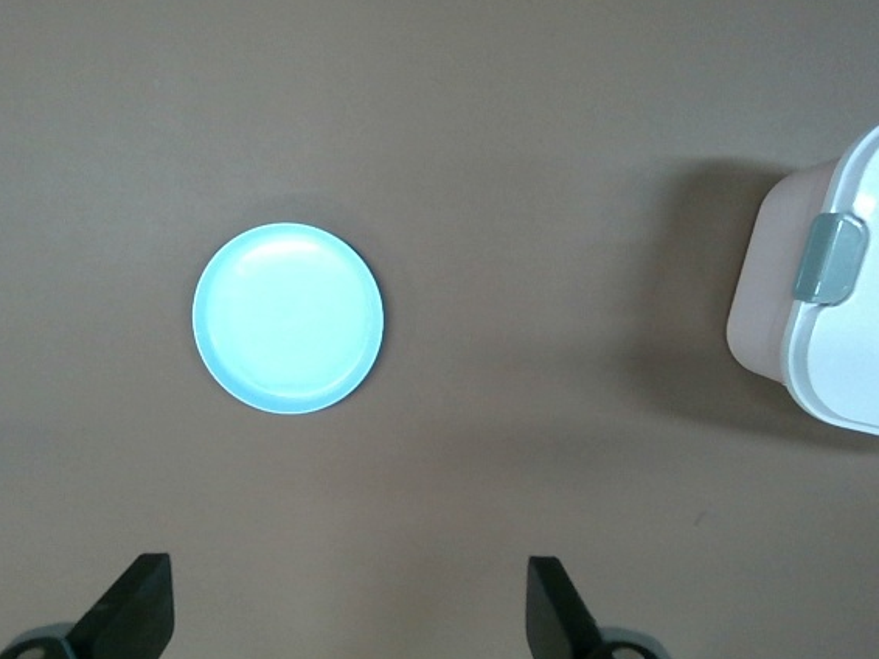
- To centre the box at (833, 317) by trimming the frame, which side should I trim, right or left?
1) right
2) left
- 2
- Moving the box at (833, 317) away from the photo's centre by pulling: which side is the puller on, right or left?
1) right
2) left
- 1
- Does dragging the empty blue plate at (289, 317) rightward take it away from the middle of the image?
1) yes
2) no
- 2
